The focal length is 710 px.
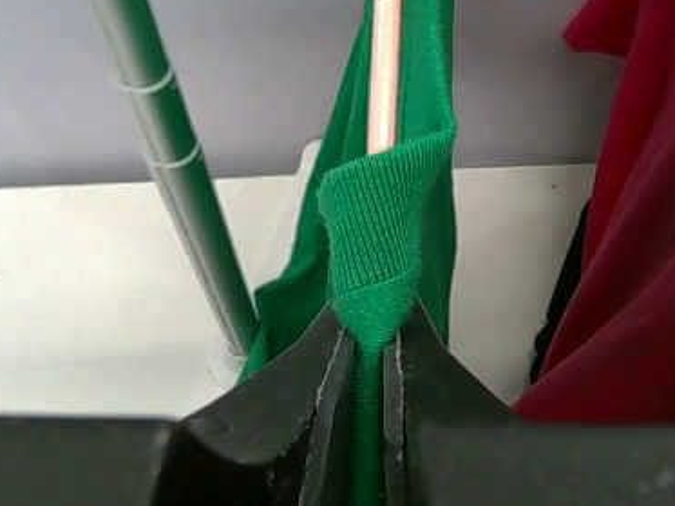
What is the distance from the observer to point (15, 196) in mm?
613

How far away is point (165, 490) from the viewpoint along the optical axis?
34 millimetres

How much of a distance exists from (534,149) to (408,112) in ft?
1.591

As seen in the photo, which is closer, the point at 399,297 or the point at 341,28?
the point at 399,297

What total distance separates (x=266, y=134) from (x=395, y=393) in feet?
1.678

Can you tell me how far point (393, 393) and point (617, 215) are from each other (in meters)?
0.276

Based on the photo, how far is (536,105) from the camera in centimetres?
54.6

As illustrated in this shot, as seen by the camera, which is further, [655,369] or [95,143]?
[95,143]

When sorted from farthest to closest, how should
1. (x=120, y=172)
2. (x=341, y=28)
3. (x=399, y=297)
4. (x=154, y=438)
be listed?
(x=120, y=172), (x=341, y=28), (x=399, y=297), (x=154, y=438)

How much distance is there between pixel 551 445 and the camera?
0.034 metres

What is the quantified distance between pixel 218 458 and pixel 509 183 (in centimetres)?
56.9

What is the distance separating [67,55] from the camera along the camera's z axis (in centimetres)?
50.8

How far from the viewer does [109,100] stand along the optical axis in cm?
54.7

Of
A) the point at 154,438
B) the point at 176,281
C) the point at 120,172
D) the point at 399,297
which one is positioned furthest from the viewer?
the point at 120,172

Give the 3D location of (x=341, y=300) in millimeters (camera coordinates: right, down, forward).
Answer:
(1, 7, 112)

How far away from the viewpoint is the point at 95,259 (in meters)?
0.576

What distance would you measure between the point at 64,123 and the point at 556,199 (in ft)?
1.298

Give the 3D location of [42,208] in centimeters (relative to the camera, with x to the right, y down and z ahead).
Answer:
(-24.1, -3.7, 60.4)

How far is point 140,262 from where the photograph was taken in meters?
0.571

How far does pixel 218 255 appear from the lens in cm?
36.0

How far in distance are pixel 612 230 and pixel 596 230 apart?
0.051 meters

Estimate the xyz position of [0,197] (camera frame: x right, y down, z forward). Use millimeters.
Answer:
(-278, -46, 613)

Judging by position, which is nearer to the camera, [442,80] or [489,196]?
[442,80]
